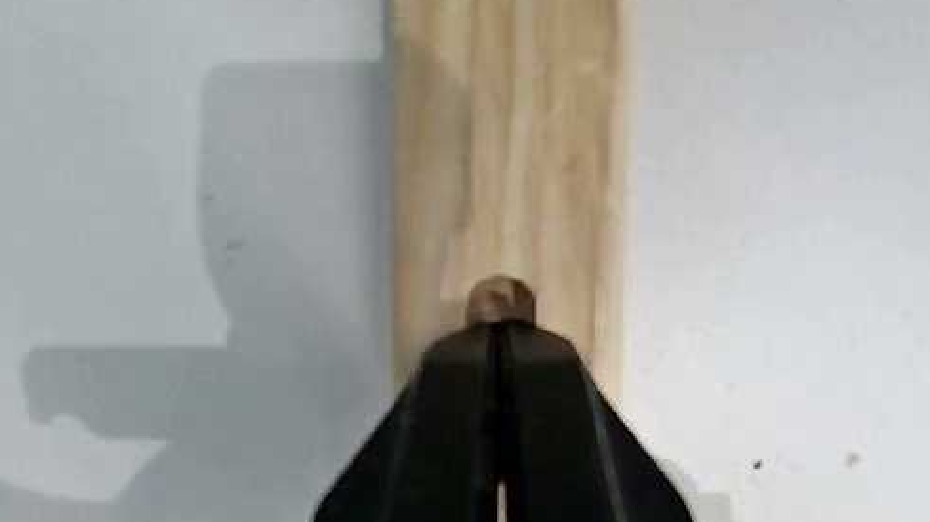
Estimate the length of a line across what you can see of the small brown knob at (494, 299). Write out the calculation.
Actual span ≈ 1.2 cm
Opposite edges: (468, 301), (535, 298)
Span in the image = √((535 − 468)² + (301 − 298)²) = 67 px
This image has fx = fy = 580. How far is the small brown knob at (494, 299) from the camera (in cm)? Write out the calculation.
Distance = focal length × actual span ÷ span in the image = 580 × 1.2 ÷ 67 = 10.4 cm
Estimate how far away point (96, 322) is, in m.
0.110
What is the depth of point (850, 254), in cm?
9.9
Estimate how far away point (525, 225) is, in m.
0.101
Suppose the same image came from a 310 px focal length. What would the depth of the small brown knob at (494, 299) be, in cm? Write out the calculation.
Distance = focal length × actual span ÷ span in the image = 310 × 1.2 ÷ 67 = 5.6 cm
